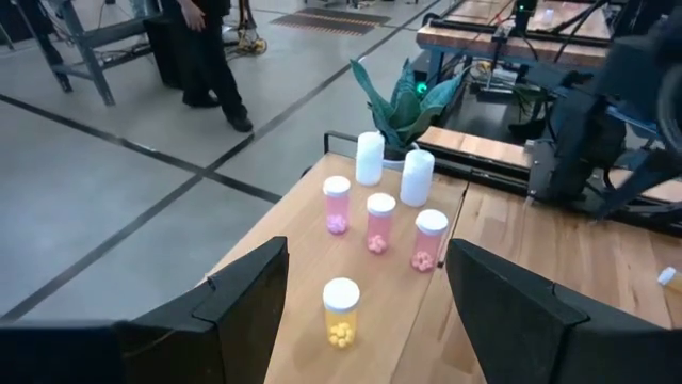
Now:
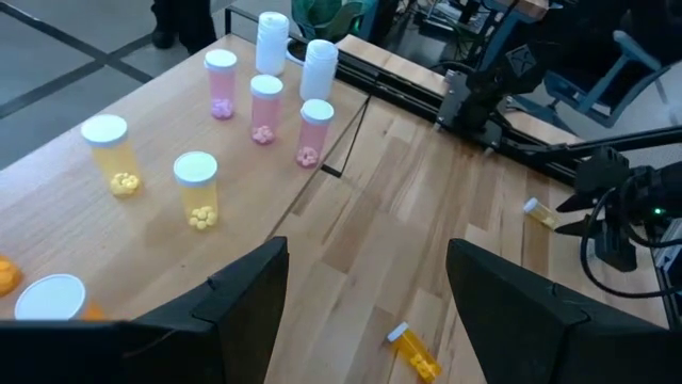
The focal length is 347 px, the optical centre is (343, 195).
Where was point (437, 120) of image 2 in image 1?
[529, 193]
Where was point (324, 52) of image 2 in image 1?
[422, 162]
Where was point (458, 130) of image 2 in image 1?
[555, 201]
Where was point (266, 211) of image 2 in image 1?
[396, 322]
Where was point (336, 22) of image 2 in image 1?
[417, 124]
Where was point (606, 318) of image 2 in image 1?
on the gripper
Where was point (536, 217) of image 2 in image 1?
[678, 288]
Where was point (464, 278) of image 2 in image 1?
on the gripper
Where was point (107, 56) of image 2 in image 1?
[205, 170]
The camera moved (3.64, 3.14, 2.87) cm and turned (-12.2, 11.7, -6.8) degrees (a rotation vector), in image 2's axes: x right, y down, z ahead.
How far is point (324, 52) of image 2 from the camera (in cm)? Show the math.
In image 1: (422, 162)
Lens distortion: small
Corrected for the turn = (422, 162) rotated by (12.2, -11.7, 6.8) degrees = (359, 92)
Disparity in y = 92 - 52 = 40 px
Pixels from centre = 92 - 195 = -103 px
Depth = (focal length * move down - pixels from centre * move ahead) / disparity = (347 * 3.14 - (-103) * 2.87) / 40 = (1089.58 - (-295.61)) / 40 = 1385.19 / 40 = 34.6 cm
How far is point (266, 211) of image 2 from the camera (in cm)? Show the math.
In image 1: (396, 322)
Lens distortion: small
Corrected for the turn = (396, 322) rotated by (12.2, -11.7, 6.8) degrees = (313, 243)
Disparity in x = 313 - 266 = 47 px
Pixels from centre = 313 - 343 = -30 px
Depth = (focal length * move right - pixels from centre * move ahead) / disparity = (347 * 3.64 - (-30) * 2.87) / 47 = (1263.08 - (-86.1)) / 47 = 1349.18 / 47 = 28.7 cm
